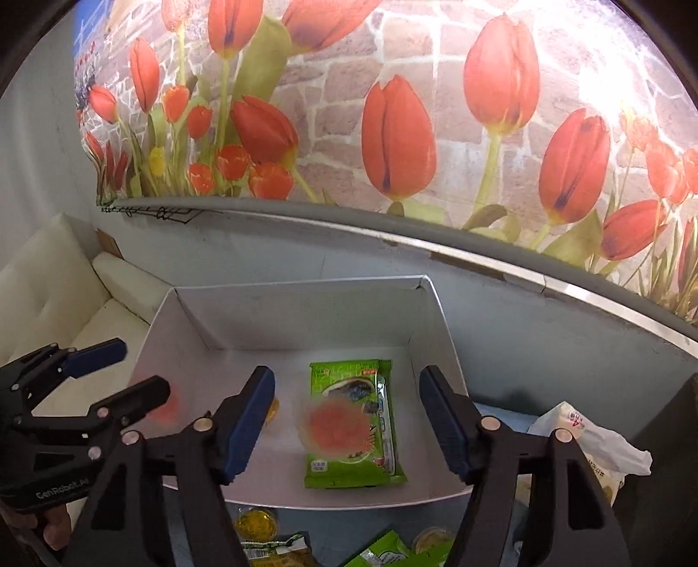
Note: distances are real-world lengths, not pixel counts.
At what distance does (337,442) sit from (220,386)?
168 millimetres

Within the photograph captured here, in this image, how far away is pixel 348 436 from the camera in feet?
0.783

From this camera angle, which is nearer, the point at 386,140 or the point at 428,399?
the point at 428,399

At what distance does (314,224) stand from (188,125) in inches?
8.23

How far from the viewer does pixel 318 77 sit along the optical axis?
161mm

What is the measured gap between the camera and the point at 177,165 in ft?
0.872

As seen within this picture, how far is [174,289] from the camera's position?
26.3 cm

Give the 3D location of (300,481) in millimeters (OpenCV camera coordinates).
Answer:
(-44, 183, 225)

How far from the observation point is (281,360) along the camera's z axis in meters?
0.329

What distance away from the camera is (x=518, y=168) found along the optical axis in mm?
151

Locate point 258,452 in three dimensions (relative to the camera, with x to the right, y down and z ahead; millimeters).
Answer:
(-93, 163, 247)

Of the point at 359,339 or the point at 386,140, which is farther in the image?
the point at 359,339

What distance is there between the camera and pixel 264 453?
9.65 inches

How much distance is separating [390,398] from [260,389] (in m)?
0.221

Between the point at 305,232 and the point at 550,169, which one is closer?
the point at 550,169

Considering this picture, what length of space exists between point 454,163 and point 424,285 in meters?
0.128

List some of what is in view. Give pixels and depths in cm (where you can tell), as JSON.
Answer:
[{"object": "green snack packet", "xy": [351, 472], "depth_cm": 21.7}, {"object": "white cardboard box", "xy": [301, 301], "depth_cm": 27.9}, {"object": "white plastic bag", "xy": [598, 445]}]

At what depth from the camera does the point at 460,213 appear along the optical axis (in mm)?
195
